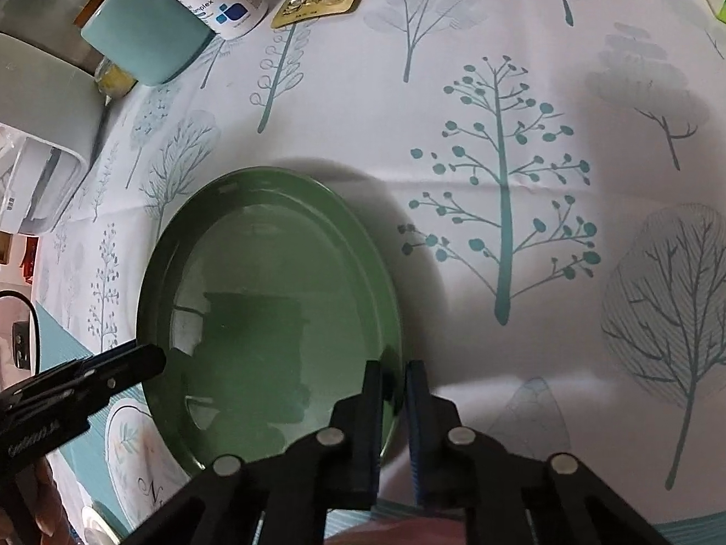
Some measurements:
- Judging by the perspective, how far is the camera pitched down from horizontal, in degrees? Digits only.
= 66
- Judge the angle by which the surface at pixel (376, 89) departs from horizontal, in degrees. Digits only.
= 0
